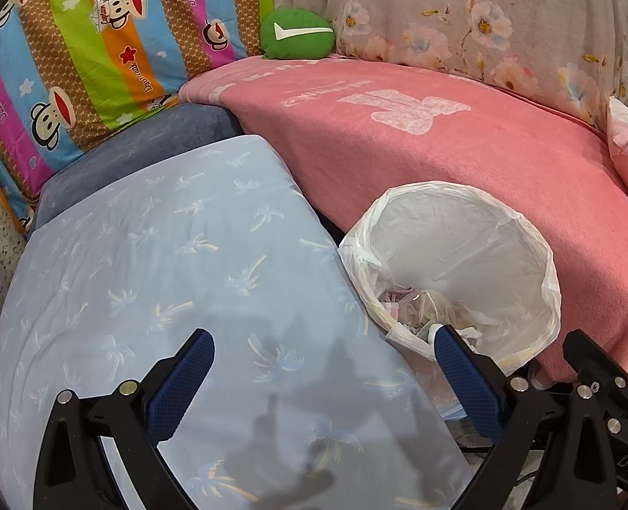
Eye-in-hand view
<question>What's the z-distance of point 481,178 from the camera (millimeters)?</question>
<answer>299 mm</answer>
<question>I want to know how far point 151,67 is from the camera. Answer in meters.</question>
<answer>0.69 m</answer>
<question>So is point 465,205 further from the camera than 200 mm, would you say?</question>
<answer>yes</answer>
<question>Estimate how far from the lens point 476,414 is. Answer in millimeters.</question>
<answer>64 mm</answer>
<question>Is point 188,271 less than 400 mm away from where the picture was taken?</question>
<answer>yes</answer>
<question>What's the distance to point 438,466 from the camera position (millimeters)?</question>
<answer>134 mm</answer>
